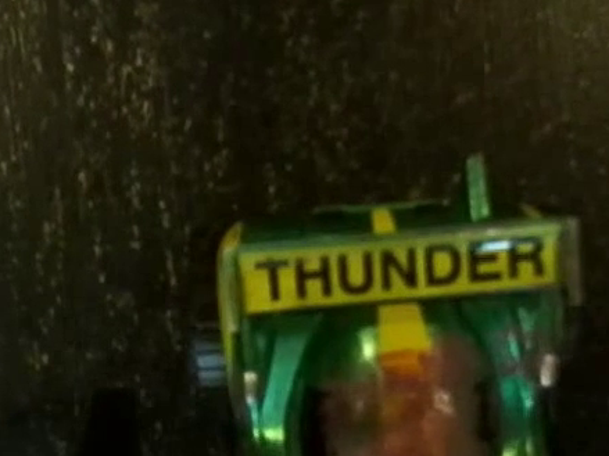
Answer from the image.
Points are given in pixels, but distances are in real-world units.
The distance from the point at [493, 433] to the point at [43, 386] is 84 millimetres.
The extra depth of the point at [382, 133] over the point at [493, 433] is 32 millimetres.
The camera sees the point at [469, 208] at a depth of 191 millimetres.
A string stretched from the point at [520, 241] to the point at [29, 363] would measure 93 millimetres.
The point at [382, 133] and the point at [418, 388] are 55 millimetres apart.
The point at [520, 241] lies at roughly 163 millimetres from the camera.
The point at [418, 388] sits 160 millimetres from the camera.
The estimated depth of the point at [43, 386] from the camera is 189 millimetres.
